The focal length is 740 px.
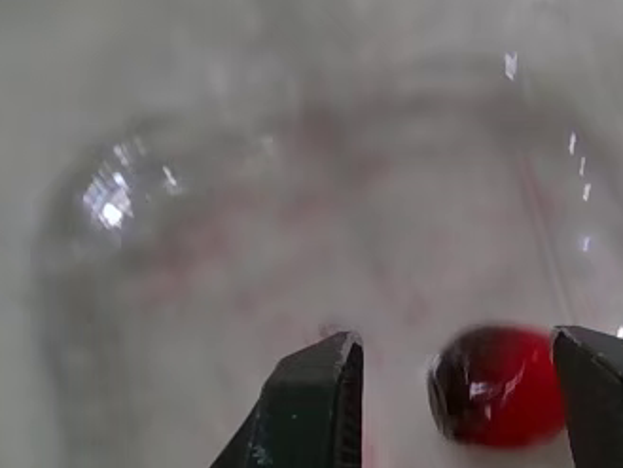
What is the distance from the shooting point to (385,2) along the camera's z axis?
19.5cm

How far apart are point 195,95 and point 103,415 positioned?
80mm

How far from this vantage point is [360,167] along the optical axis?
185 millimetres

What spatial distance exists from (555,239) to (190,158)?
3.60 inches

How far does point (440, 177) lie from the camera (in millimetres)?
183

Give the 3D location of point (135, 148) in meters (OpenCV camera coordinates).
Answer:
(-0.042, -0.020, 0.188)

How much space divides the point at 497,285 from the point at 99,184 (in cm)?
9.9

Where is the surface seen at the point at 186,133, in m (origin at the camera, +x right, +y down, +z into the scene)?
(-0.030, -0.024, 0.188)

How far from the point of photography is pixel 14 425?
172 mm

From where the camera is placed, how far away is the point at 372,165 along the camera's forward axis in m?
0.185

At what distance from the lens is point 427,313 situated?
174 millimetres

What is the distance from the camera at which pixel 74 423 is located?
6.73 inches

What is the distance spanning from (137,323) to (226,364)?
0.023 m

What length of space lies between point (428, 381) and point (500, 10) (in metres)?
0.099

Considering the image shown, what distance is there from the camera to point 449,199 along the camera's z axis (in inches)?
7.15

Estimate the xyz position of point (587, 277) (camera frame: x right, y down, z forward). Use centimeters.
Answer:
(6.7, 1.0, 17.4)

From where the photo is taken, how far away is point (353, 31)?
19.3 cm
